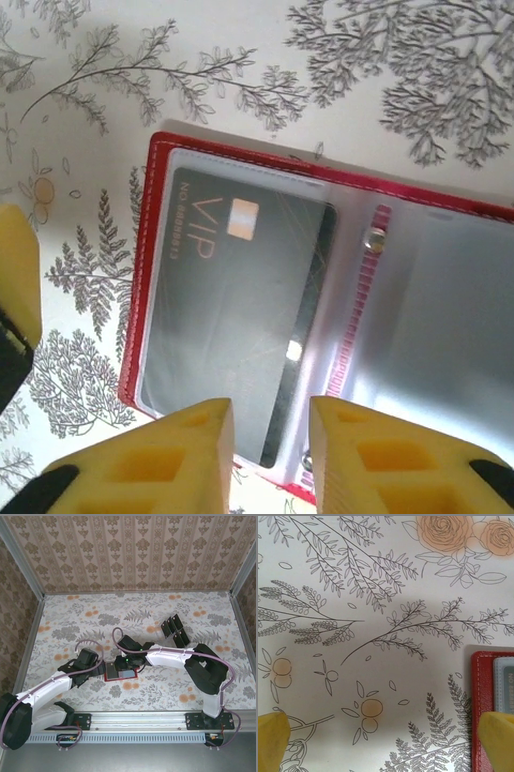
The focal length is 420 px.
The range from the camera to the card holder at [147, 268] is 14.9 cm.
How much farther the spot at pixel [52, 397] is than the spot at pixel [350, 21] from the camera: 8.5 cm.
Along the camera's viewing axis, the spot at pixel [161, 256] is 14.0 cm out.
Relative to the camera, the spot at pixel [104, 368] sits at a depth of 17.6 cm.
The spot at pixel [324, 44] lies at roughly 11.5 cm from the camera.
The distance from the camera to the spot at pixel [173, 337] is 14.1 cm.
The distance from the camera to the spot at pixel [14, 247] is 10.8 cm.
